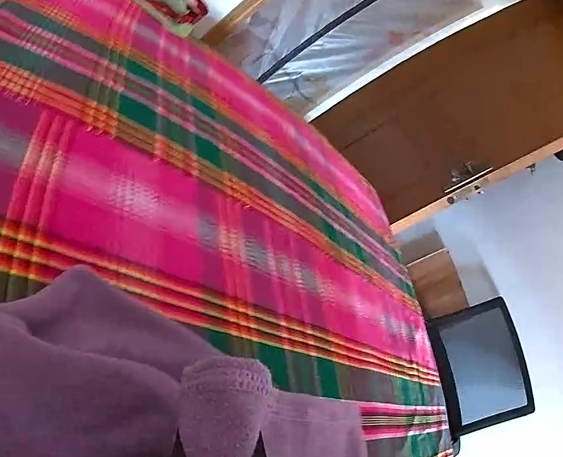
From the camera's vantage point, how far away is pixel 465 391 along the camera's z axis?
119.6 cm

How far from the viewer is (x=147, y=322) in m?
0.17

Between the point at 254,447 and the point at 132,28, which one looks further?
the point at 132,28

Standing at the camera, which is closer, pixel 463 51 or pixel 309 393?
pixel 309 393

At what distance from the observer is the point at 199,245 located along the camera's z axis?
272 mm

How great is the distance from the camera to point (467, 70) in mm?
1478

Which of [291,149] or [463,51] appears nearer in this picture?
[291,149]

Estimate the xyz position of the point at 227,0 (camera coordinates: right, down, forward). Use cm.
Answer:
(-14.2, -80.1, 119.5)

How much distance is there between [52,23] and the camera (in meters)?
0.28

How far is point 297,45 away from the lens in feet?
5.64

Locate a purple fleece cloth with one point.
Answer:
(59, 395)

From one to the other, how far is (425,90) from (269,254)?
153.7 cm

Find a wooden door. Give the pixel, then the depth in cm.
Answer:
(509,97), 120.9 cm

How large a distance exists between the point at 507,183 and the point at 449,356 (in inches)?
29.98

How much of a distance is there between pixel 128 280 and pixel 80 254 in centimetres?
3.1

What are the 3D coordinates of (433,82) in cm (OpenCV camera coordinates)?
(67.4, -67.6, 158.8)

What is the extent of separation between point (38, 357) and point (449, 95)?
1.65 metres

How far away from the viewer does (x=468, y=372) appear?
1220 mm

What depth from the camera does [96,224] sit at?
0.21 meters
